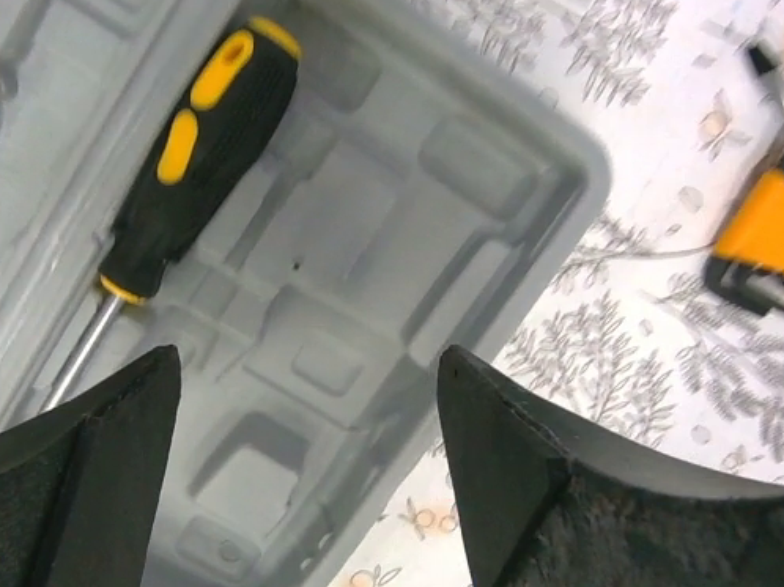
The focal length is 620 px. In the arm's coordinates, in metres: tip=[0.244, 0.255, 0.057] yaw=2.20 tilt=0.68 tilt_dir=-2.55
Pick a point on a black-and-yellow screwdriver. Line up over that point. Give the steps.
Black-and-yellow screwdriver: pixel (194, 158)
Spot straight below the gripper: (303, 317)
Offset right in the picture: about -0.028 m
Offset up in the picture: about 0.048 m
Picture right, in the arm's axes = (cos(yaw), sin(yaw)) = (cos(2.20), sin(2.20)) = (-0.589, 0.808)
Picture up, in the arm's axes = (-sin(yaw), cos(yaw)) = (-0.808, -0.589)
Move = offset right * picture right + offset up * picture up = -0.028 * (-0.589, 0.808) + 0.048 * (-0.808, -0.589) = (-0.022, -0.051) m
New position = tip + move = (0.244, 0.255) + (-0.022, -0.051) = (0.222, 0.204) m
Length of the move = sqrt((-0.022)^2 + (-0.051)^2) = 0.056 m
Already lined up (within 0.02 m)? 0.056 >= 0.02, so no
